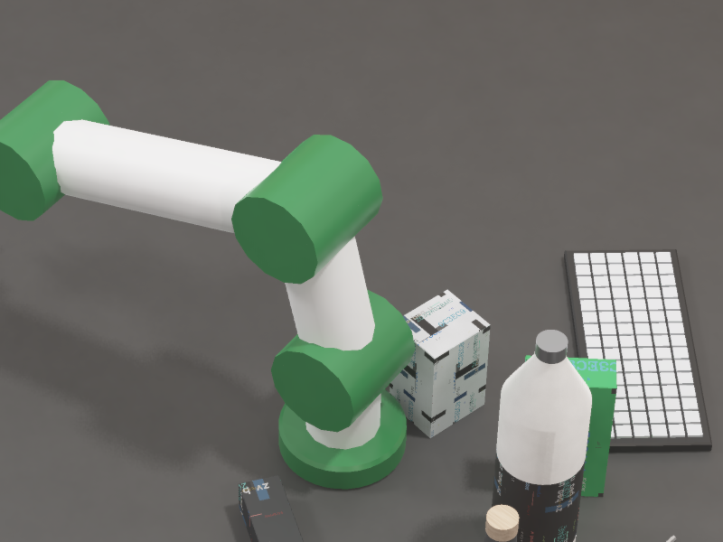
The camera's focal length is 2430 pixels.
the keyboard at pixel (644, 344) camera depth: 269 centimeters.
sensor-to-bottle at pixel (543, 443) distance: 232 centimeters.
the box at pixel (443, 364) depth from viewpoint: 254 centimeters.
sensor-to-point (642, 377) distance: 266 centimeters.
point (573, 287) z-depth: 276 centimeters.
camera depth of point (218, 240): 282 centimeters.
